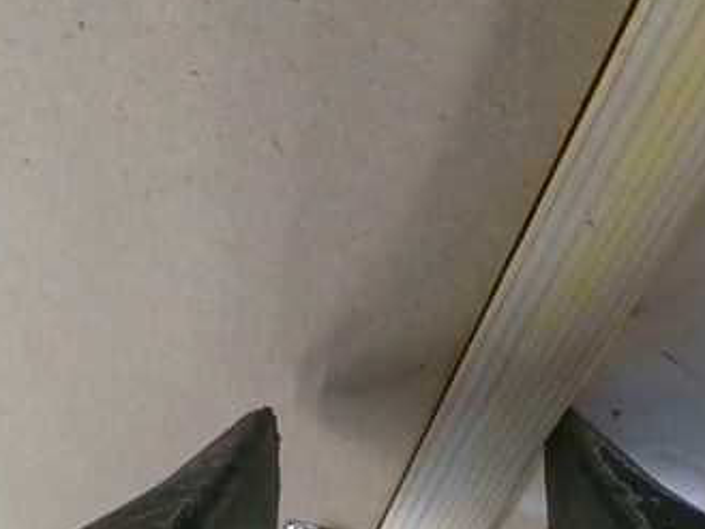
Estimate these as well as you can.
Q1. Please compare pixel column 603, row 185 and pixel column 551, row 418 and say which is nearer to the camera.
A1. Pixel column 603, row 185 is nearer.

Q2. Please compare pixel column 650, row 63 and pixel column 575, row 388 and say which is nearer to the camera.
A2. Pixel column 650, row 63 is nearer.

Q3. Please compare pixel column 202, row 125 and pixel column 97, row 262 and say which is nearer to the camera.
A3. Pixel column 202, row 125 is nearer.

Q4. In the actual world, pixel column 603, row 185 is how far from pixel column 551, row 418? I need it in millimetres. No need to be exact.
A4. It comes to 41 mm.

